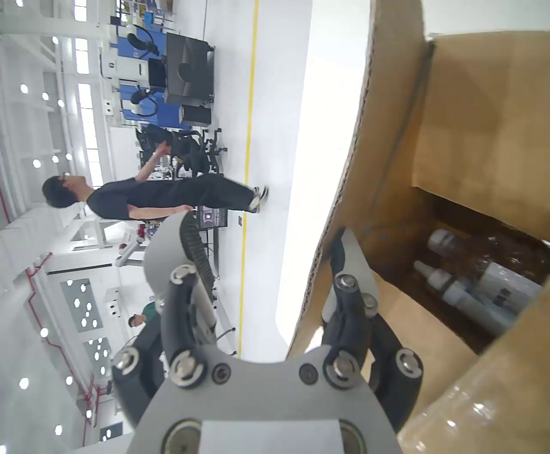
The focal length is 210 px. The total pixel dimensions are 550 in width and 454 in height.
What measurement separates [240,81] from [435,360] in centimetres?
282.2

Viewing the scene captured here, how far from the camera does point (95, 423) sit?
5101 millimetres

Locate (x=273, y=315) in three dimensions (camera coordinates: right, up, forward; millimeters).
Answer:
(51, -878, 2092)

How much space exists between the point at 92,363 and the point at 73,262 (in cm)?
309.0

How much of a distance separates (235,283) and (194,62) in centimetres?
328.5

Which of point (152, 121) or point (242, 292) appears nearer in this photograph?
point (242, 292)

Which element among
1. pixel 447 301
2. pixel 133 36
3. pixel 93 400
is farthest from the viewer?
pixel 93 400

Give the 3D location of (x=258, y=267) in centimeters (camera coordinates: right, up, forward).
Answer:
(-10.1, -41.3, 228.5)

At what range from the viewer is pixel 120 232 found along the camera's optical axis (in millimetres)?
6398

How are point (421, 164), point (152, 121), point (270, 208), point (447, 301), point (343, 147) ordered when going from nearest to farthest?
point (421, 164)
point (447, 301)
point (343, 147)
point (270, 208)
point (152, 121)

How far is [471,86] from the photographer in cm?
12.1

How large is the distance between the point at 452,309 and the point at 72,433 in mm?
8575

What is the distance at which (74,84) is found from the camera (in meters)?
5.42

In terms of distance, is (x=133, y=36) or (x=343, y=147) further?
(x=133, y=36)

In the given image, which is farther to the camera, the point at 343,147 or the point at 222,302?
the point at 222,302

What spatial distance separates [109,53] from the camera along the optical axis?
2564mm

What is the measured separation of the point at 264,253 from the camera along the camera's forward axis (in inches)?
84.55

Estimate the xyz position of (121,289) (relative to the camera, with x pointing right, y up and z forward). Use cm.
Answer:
(-458.5, -185.4, 625.3)

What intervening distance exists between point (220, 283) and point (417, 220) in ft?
12.38

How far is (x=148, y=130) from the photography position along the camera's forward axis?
8.481ft

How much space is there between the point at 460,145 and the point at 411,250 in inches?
6.26

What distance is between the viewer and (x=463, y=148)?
0.14 m

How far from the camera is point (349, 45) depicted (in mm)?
364
